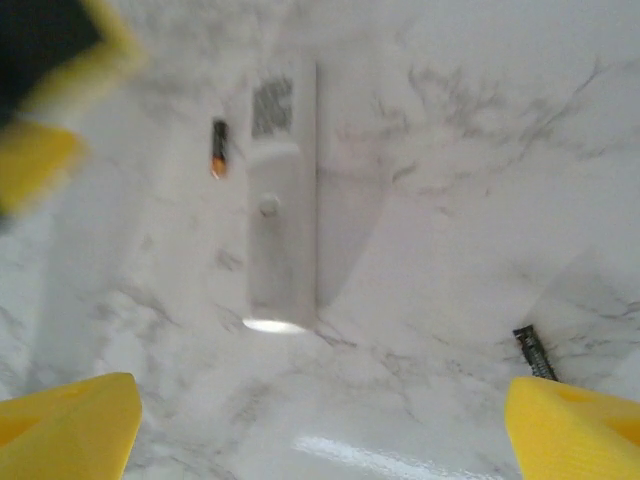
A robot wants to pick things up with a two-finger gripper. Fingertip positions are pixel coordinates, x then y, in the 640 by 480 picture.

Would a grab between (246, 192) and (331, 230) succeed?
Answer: Yes

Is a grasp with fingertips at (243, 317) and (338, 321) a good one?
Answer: No

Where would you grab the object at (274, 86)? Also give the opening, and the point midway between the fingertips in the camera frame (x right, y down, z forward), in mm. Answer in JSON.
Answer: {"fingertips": [[245, 194], [334, 181]], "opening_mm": 70, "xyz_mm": [-22, -36, 263]}

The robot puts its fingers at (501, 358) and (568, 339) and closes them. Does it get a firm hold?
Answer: Yes

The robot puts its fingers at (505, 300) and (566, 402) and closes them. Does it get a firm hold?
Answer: Yes

